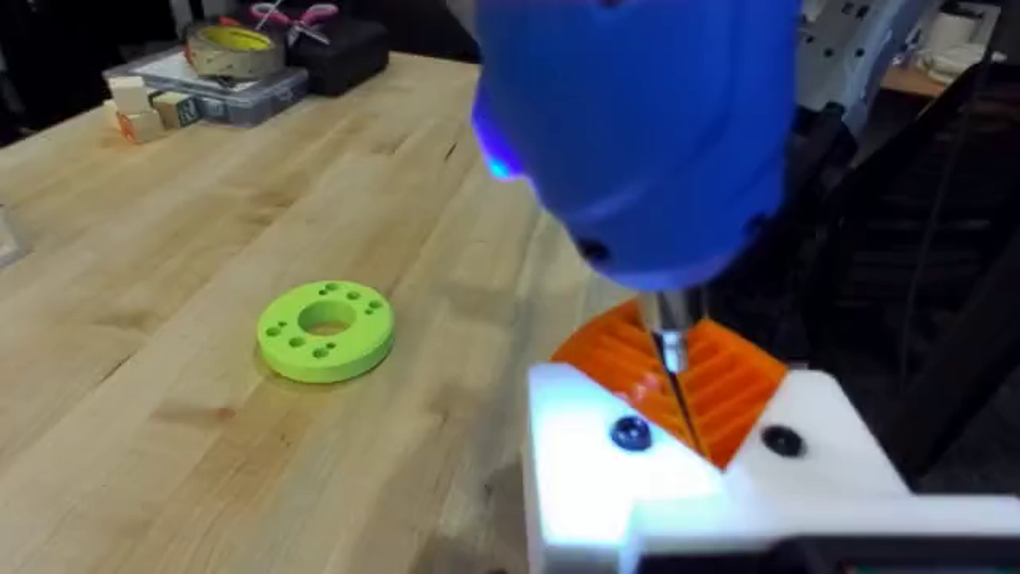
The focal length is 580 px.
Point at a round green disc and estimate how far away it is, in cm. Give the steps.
Pixel: (327, 324)
Opposite edges: (258, 331), (392, 331)
Apparent size = 392 − 258 = 134 px
True size ≈ 8.5 cm
Depth = focal length × true size ÷ apparent size = 580 × 8.5 ÷ 134 = 36.8 cm
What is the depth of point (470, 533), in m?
0.30
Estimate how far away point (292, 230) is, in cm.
50.7
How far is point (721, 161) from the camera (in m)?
0.08
